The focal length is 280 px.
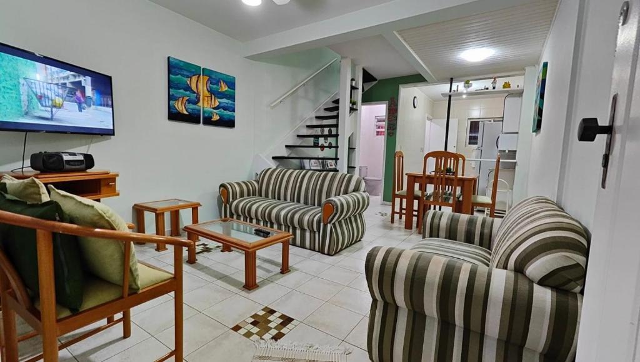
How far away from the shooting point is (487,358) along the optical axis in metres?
1.04

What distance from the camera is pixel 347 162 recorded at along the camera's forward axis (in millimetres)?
4633

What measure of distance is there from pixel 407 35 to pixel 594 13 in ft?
6.81

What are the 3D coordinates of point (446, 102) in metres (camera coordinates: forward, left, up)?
(7.69, -3.42, 2.11)

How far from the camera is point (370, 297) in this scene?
1988 mm

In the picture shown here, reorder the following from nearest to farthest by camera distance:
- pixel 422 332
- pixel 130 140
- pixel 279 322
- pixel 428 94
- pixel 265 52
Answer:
pixel 422 332, pixel 279 322, pixel 130 140, pixel 265 52, pixel 428 94

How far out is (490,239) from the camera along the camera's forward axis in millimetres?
1938

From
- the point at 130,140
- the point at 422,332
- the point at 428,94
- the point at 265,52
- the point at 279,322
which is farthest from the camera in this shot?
the point at 428,94

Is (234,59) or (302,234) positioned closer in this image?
(302,234)

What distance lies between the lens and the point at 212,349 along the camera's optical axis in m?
1.43

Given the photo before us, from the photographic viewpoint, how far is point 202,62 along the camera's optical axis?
11.4ft

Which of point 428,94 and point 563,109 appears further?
point 428,94

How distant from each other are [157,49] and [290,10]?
58.1 inches

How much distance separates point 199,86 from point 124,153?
1162 millimetres

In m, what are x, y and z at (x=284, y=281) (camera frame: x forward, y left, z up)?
(2.21, 0.27, -0.78)

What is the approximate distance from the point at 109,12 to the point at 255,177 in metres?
2.46

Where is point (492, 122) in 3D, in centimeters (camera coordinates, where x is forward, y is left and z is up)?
(616, -374, 126)

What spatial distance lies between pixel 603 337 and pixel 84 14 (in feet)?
12.0

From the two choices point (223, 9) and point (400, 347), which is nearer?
point (400, 347)

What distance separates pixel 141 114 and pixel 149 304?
2014 millimetres

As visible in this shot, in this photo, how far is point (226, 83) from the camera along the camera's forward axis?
373 cm

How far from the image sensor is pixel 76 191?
230 centimetres

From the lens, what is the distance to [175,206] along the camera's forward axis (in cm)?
287
